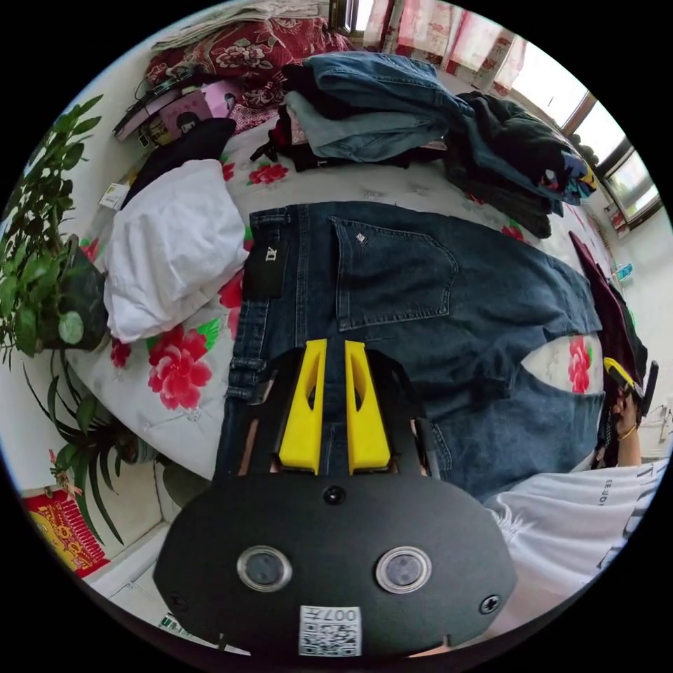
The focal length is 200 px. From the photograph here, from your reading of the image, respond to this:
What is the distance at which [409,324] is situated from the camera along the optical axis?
0.886 ft

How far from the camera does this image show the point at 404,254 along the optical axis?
28.8 centimetres

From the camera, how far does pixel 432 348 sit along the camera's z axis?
256mm

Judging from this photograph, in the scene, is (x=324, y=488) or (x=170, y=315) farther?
(x=170, y=315)

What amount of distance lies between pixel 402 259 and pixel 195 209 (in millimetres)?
318

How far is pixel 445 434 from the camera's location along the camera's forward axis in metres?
0.243

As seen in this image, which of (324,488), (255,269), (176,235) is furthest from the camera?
(255,269)

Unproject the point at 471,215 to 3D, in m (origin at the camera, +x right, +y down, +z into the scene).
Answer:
(0.319, -0.307, 0.363)

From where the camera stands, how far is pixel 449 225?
1.047 ft

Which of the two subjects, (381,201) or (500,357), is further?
(381,201)

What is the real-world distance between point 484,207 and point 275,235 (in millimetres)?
542

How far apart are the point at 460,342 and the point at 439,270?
0.123 m

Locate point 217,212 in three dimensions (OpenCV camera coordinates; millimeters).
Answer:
(-171, -176, 206)

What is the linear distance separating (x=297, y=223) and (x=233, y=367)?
0.241m

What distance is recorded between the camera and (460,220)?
329mm

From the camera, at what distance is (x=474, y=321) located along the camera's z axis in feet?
0.934

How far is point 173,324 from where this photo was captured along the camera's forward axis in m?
0.243

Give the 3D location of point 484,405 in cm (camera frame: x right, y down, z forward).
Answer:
(22.4, 10.1, 25.1)

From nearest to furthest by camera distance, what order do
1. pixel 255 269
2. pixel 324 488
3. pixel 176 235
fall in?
pixel 324 488 → pixel 176 235 → pixel 255 269

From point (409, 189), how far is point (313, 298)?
354 mm

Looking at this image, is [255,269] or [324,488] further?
[255,269]

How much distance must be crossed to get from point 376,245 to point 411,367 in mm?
191

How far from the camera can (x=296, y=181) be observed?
336 millimetres
